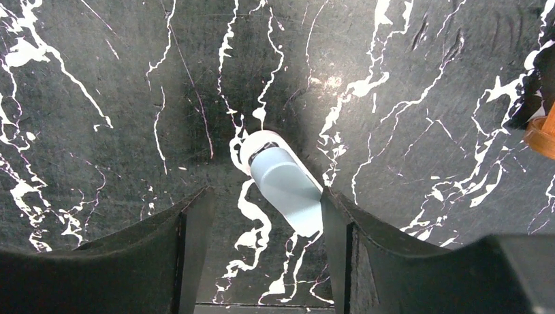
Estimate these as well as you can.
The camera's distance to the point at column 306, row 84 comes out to 6.1 inches.
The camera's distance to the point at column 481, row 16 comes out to 5.6 inches.
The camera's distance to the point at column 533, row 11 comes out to 5.6 inches.
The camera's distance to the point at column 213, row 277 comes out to 9.1 inches.
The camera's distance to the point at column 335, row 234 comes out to 4.3 inches.
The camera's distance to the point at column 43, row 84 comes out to 5.7 inches.
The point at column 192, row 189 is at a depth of 7.3 inches.
